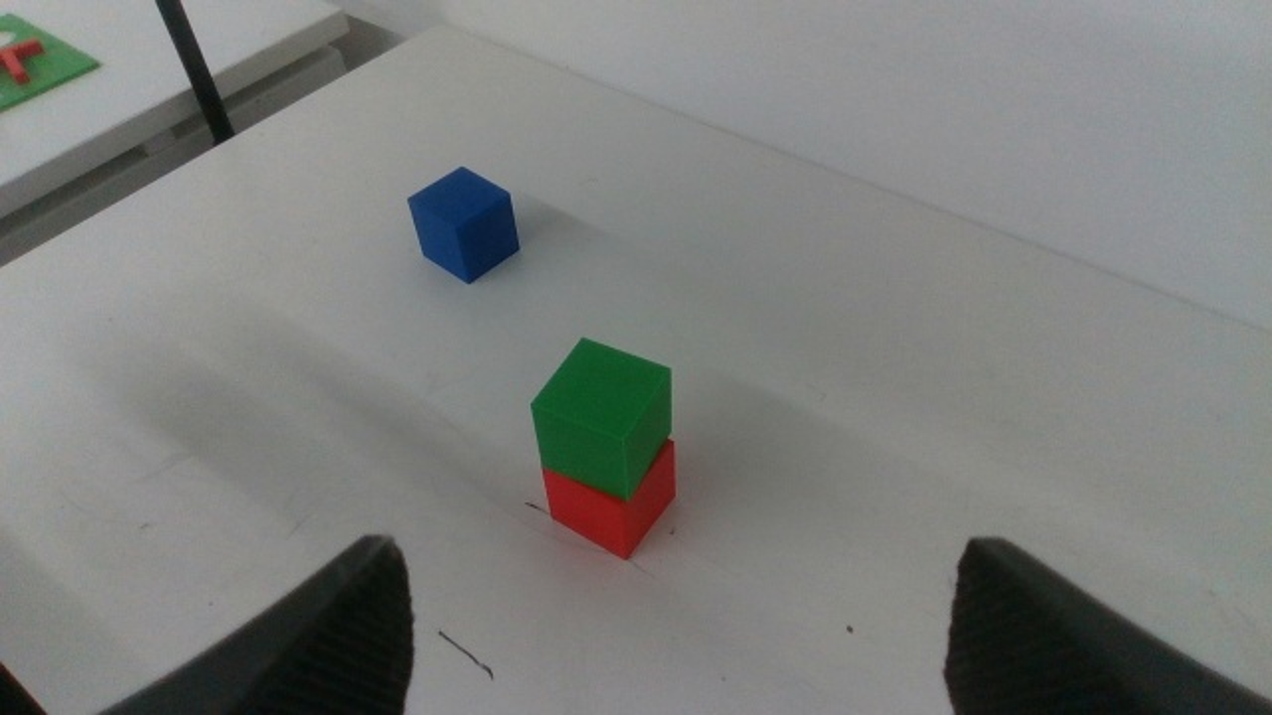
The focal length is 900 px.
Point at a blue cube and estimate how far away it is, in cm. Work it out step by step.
Pixel: (462, 207)
Edges: (439, 179), (491, 266)
Size in the image = sqrt((491 - 439)**2 + (266 - 179)**2) = 101 px
Actual size ~ 6.8 cm
Distance = focal length * actual size / size in the image = 900 * 6.8 / 101 = 60.6 cm
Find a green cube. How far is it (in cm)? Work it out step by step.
Pixel: (603, 404)
Edges: (576, 478), (626, 355)
Size in the image = sqrt((626 - 576)**2 + (478 - 355)**2) = 133 px
Actual size ~ 6.7 cm
Distance = focal length * actual size / size in the image = 900 * 6.7 / 133 = 45.3 cm
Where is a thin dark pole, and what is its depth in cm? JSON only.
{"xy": [213, 106], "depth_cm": 78.1}
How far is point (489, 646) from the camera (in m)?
0.453
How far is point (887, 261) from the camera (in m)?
0.630
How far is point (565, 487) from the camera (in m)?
0.467
